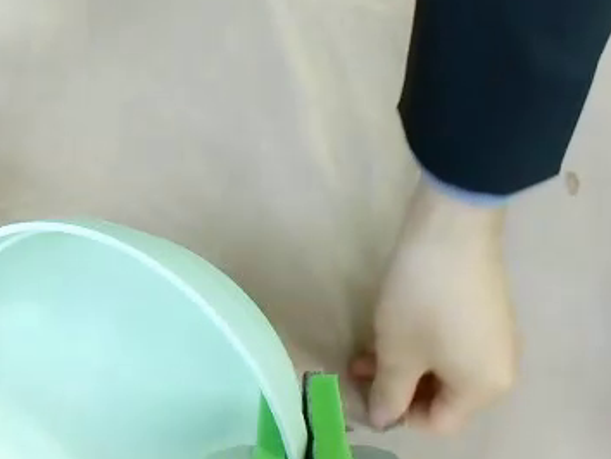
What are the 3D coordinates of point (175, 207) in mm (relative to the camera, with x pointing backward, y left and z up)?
(-449, 95, 16)

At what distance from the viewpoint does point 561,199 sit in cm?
42.3

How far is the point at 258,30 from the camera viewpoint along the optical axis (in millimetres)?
437

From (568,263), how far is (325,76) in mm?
218

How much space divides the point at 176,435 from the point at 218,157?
30.8 centimetres

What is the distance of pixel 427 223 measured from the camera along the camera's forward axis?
0.975 feet

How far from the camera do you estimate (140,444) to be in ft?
0.530

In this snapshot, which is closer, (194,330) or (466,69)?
(194,330)

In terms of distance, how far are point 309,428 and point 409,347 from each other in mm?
203

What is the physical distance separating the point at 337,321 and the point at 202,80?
7.86 inches

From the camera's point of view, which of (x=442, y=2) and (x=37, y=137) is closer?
(x=442, y=2)

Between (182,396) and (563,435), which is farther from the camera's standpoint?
(563,435)

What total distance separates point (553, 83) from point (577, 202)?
20.8 centimetres

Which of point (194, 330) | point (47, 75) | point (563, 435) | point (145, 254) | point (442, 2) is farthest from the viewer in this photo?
point (47, 75)

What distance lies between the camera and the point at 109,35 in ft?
1.503

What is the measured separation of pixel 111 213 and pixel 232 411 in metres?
0.336

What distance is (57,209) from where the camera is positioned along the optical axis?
0.461 metres

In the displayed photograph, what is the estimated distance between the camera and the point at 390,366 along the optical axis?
0.333 metres

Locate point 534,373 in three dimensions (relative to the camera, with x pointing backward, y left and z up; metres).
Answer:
(-0.422, -0.164, -0.103)

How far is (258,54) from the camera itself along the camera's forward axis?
0.439 meters

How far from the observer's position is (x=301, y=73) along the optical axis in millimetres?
434

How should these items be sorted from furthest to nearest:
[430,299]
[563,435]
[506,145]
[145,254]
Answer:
[563,435], [430,299], [506,145], [145,254]

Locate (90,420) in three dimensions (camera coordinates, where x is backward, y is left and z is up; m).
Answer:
(-0.161, 0.059, -0.053)
